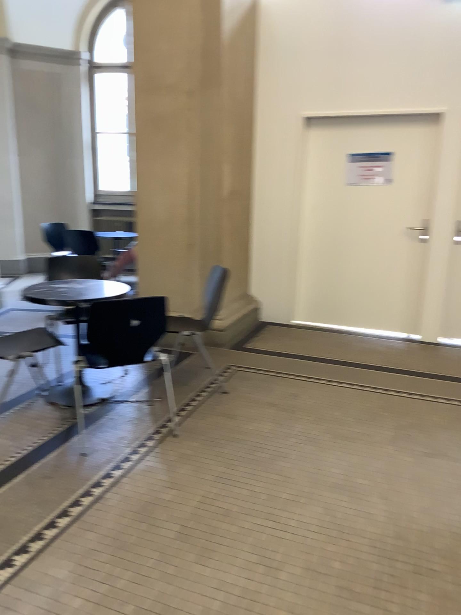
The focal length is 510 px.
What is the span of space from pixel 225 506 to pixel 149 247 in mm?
2663

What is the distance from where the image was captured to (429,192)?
179 inches

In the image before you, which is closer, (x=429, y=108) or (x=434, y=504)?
(x=434, y=504)

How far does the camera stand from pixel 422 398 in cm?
343

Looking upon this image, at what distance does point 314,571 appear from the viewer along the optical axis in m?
1.87

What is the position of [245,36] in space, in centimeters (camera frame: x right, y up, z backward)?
(11, 219, -414)

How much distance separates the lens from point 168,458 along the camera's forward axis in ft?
8.63

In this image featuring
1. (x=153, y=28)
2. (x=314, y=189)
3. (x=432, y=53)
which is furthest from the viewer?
(x=314, y=189)

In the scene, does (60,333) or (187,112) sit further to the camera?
(187,112)

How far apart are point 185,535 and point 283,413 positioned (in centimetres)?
126

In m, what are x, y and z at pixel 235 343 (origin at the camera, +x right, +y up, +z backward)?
(0.03, -0.33, -4.43)

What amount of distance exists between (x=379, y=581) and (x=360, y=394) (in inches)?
68.1

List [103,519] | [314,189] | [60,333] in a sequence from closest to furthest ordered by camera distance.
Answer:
[103,519] → [60,333] → [314,189]

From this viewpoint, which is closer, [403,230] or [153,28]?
[153,28]

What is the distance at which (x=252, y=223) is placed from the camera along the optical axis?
4930mm

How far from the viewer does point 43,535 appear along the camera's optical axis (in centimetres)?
203

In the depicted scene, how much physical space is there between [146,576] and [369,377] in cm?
241

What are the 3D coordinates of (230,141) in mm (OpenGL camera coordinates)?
(-8, 1360, -4238)

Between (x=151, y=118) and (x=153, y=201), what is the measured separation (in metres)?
0.66

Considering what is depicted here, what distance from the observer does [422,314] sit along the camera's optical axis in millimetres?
4738

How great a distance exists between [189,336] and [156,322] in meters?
1.67

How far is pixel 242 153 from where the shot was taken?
438 cm

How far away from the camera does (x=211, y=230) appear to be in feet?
14.2
